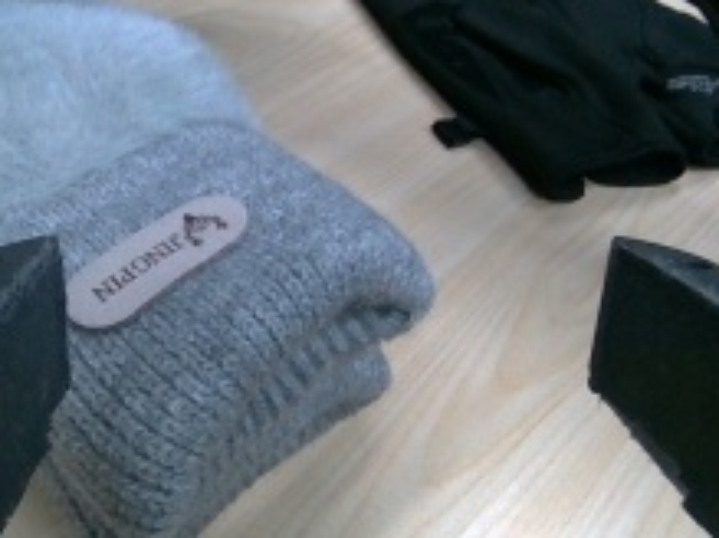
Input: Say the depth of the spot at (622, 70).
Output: 341 millimetres
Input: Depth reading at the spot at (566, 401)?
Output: 227 millimetres
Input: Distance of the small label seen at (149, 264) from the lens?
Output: 133 millimetres
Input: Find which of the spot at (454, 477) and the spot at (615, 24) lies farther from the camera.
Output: The spot at (615, 24)
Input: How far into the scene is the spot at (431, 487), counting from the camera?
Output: 193 millimetres
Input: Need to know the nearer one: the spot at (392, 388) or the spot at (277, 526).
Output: The spot at (277, 526)
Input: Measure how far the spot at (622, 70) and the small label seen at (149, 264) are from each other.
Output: 278 millimetres
